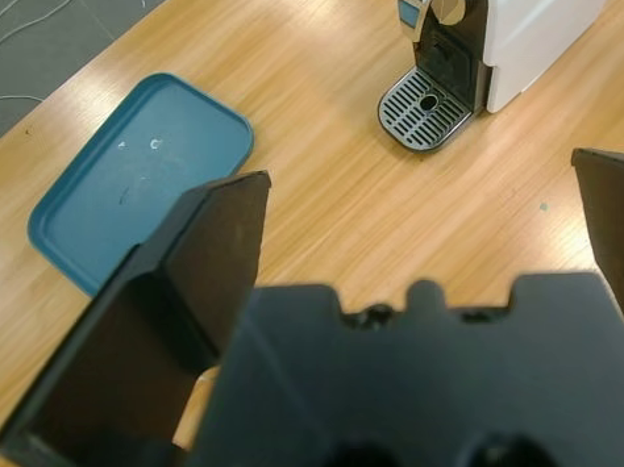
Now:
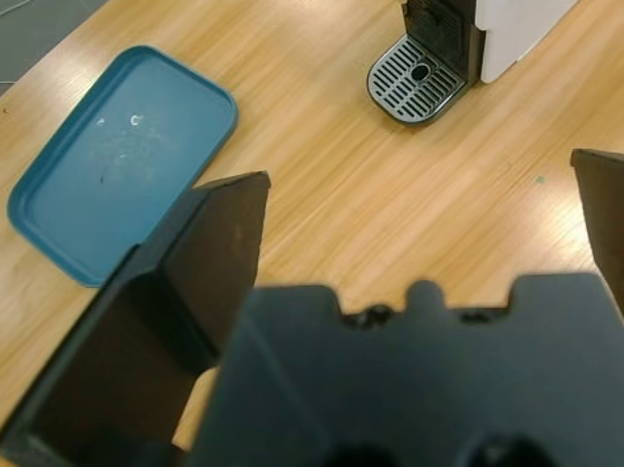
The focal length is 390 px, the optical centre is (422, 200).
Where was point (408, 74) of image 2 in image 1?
[417, 104]
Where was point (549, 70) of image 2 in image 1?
[552, 101]
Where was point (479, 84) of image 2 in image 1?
[485, 114]
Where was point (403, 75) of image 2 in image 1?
[412, 105]
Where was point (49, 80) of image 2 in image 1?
[71, 104]
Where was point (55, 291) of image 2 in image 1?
[73, 308]
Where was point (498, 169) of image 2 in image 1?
[503, 195]
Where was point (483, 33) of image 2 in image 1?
[490, 68]
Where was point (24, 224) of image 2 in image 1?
[44, 243]
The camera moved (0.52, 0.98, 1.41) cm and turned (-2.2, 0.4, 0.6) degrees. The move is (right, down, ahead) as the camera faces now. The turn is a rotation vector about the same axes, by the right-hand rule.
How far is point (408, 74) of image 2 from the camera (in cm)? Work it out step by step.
In image 1: (417, 104)
Lens distortion: small
Corrected for the turn = (417, 104) rotated by (2.2, -0.4, -0.6) degrees = (413, 88)
Disparity in y = 88 - 74 = 14 px
Pixels from centre = 88 - 200 = -112 px
Depth = (focal length * move down - pixels from centre * move ahead) / disparity = (390 * 0.98 - (-112) * 1.41) / 14 = (382.2 - (-157.92)) / 14 = 540.12 / 14 = 38.6 cm
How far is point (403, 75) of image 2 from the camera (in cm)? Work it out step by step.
In image 1: (412, 105)
Lens distortion: small
Corrected for the turn = (412, 105) rotated by (2.2, -0.4, -0.6) degrees = (408, 89)
Disparity in y = 89 - 75 = 14 px
Pixels from centre = 89 - 200 = -111 px
Depth = (focal length * move down - pixels from centre * move ahead) / disparity = (390 * 0.98 - (-111) * 1.41) / 14 = (382.2 - (-156.51)) / 14 = 538.71 / 14 = 38.5 cm
